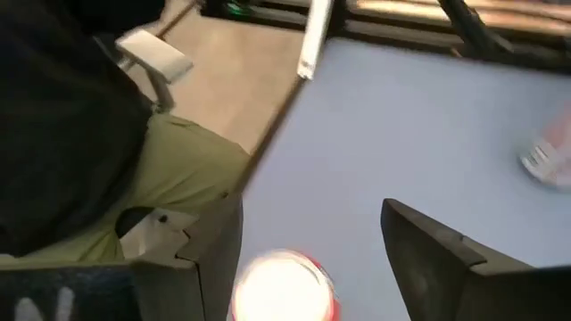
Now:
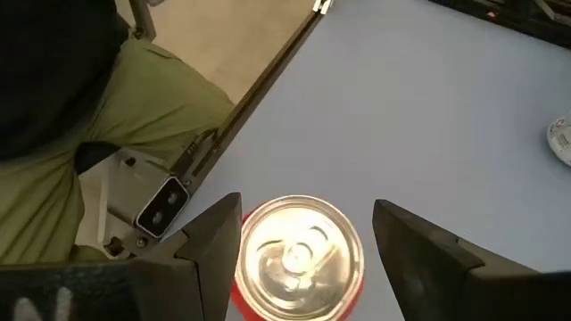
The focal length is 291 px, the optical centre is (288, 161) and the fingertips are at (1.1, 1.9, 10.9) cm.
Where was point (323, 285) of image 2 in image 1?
out of view
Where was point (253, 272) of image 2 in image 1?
[247, 316]
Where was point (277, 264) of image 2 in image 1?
[267, 313]
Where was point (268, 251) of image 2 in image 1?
[260, 305]
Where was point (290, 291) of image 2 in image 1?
out of view
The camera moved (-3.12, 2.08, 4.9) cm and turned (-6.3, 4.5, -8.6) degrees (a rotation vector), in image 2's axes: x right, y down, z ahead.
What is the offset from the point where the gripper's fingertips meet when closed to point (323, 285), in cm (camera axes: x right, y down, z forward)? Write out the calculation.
Same point in image 1: out of view, so can't triangulate
Depth ≈ 11.9 cm
Right of the camera = (x - centre x) · depth / focal length = (323 - 288) · 11.9 / 291 = 1.4 cm
Down from the camera = (y - centre y) · depth / focal length = (285 - 161) · 11.9 / 291 = 5.1 cm
Offset = (right, down, depth) - fingertips = (1.4, 5.1, 11.9) - (1.1, 1.9, 10.9) = (0.3, 3.2, 1.0) cm
Between the fingers? no
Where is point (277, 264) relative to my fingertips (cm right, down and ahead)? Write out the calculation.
Same point in image 1: (267, 313)
Lens distortion: small
With the camera's turn undone = (267, 313) rotated by (6.3, -4.5, 8.6) degrees = (226, 270)
Shift in x = 226 - 277 = -51 px
Pixels from centre = 226 - 288 = -62 px
Depth = (focal length · move right - pixels from centre · move ahead) / shift = (291 · (-3.12) - (-62) · 4.9) / (-51) = (-907.92 - (-303.8)) / (-51) = -604.12 / (-51) = 11.8 cm
Right of the camera = (x - centre x) · depth / focal length = (277 - 288) · 11.8 / 291 = -0.4 cm
Down from the camera = (y - centre y) · depth / focal length = (264 - 161) · 11.8 / 291 = 4.2 cm
Offset = (right, down, depth) - fingertips = (-0.4, 4.2, 11.8) - (1.1, 1.9, 10.9) = (-1.5, 2.3, 0.9) cm
Between the fingers? no
